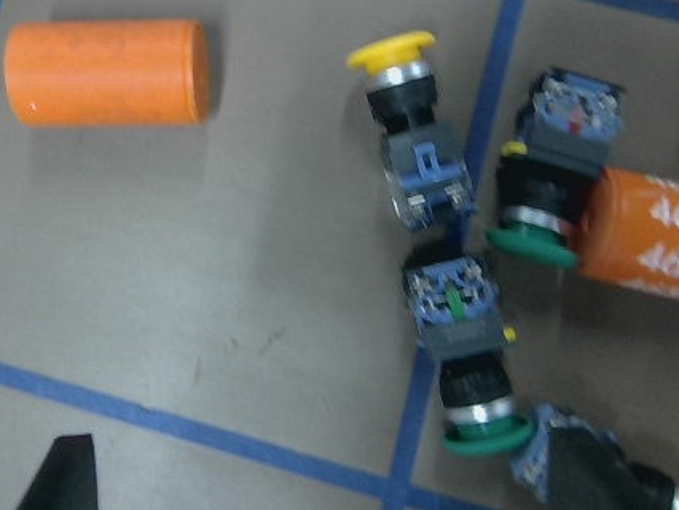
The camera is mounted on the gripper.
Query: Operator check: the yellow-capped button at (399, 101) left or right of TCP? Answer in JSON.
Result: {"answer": "right"}
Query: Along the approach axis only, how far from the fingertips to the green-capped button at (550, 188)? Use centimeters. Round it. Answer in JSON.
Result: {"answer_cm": 15}
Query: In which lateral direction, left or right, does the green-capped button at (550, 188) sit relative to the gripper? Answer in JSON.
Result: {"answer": "right"}
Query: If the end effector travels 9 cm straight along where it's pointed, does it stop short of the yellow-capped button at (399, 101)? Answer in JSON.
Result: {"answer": true}
